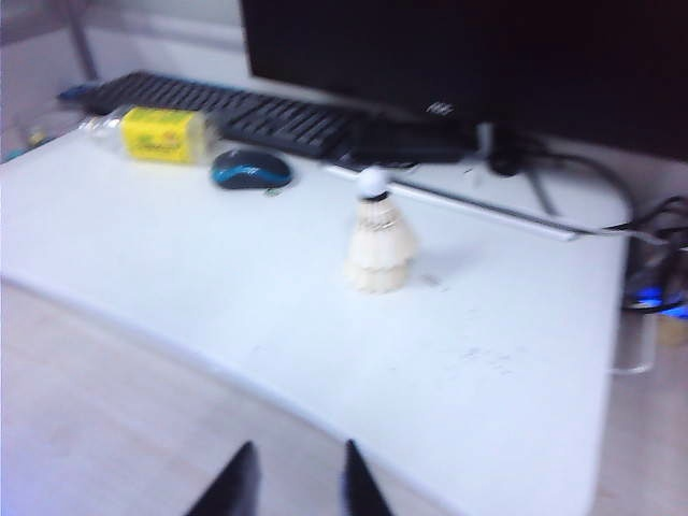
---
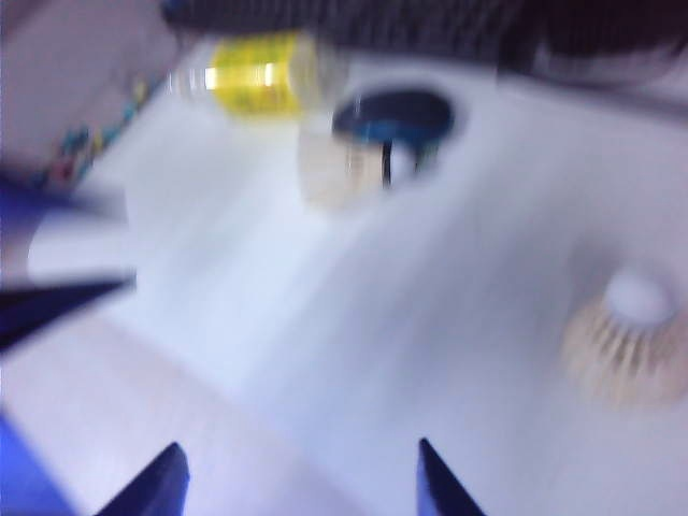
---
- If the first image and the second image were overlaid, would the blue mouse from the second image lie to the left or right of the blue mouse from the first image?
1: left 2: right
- 2: right
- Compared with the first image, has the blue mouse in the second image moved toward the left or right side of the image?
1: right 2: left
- 1: right
